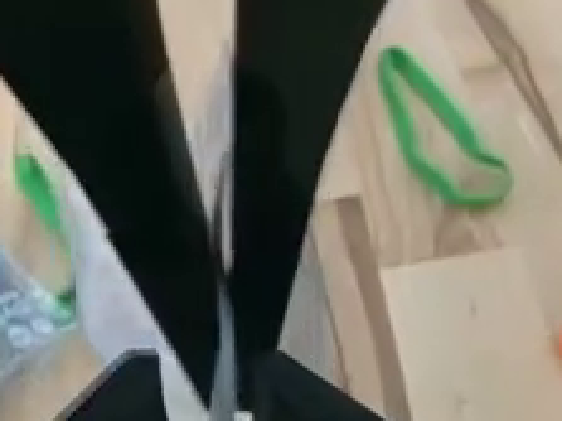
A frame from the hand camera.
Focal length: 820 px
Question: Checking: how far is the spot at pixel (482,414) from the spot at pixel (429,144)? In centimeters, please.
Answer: 10.1

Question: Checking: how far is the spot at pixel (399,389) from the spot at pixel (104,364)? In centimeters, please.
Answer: 9.8

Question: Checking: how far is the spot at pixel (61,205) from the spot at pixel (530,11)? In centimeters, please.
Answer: 19.8

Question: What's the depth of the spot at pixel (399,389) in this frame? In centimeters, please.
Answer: 26.4

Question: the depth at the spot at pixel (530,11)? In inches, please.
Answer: 13.5

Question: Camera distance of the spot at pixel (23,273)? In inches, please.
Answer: 11.6

